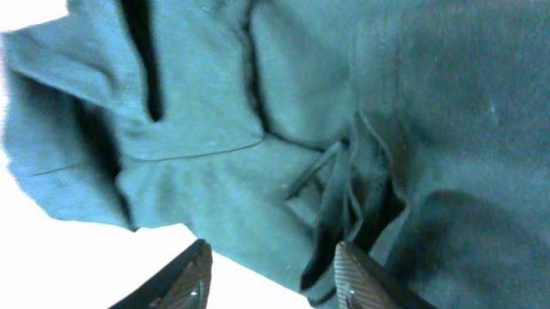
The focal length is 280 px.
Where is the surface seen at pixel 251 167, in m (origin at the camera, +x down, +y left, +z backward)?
(0.008, 0.012, -0.157)

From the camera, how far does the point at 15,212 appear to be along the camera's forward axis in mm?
333

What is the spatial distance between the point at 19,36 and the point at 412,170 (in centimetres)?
21.7

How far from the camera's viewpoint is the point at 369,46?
0.407 ft

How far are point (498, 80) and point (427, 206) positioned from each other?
58 millimetres

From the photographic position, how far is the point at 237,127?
0.149 m

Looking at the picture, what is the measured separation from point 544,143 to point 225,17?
13.5cm

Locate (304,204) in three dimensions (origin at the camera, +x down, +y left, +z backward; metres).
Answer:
(0.027, -0.017, -0.148)

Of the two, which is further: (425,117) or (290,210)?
(290,210)

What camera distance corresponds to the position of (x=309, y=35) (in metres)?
0.129

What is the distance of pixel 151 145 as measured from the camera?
0.172 metres

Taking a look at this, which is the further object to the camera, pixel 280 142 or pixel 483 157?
pixel 280 142

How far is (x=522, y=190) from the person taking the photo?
110 millimetres

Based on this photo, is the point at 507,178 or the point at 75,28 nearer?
the point at 507,178

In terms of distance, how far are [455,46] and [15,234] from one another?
0.480 metres

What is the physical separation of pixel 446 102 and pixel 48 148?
8.63 inches

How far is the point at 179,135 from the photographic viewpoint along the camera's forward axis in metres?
0.162

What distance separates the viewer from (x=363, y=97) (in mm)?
131

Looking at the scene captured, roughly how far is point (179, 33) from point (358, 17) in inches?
3.29

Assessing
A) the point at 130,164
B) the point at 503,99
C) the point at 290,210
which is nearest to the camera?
the point at 503,99

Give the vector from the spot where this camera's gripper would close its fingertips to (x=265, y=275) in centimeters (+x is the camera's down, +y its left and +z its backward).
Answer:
(4.6, 0.5, -8.9)

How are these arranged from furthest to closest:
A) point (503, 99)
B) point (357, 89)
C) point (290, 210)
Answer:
point (290, 210), point (357, 89), point (503, 99)

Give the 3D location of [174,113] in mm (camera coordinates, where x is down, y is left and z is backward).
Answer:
(-22, 55, -156)

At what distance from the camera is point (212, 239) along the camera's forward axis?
0.614ft

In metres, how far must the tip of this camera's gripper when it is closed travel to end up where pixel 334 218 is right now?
0.056

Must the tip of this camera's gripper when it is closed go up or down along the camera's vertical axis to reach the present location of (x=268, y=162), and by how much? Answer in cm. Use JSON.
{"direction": "up", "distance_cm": 3.0}

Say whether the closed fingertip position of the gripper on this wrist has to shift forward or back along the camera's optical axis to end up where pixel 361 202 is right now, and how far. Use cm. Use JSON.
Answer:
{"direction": "forward", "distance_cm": 3.8}
